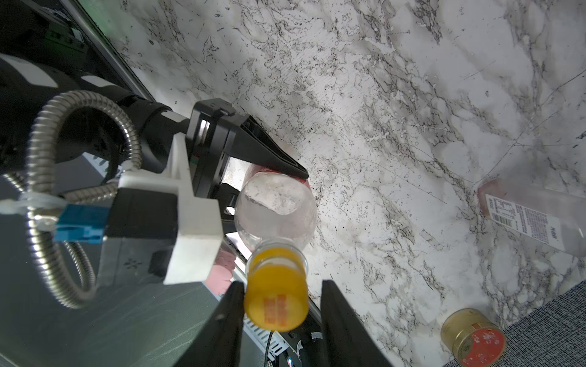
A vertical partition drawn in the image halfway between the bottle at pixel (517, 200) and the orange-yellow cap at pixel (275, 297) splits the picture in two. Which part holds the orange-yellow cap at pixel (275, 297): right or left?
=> left
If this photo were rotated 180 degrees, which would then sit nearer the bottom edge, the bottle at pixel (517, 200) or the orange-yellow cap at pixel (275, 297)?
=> the bottle
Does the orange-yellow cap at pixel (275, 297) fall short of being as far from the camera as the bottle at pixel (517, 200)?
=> yes
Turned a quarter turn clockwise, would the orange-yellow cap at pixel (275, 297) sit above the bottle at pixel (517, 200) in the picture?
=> yes
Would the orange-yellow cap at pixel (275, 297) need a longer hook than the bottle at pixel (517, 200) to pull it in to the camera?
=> no
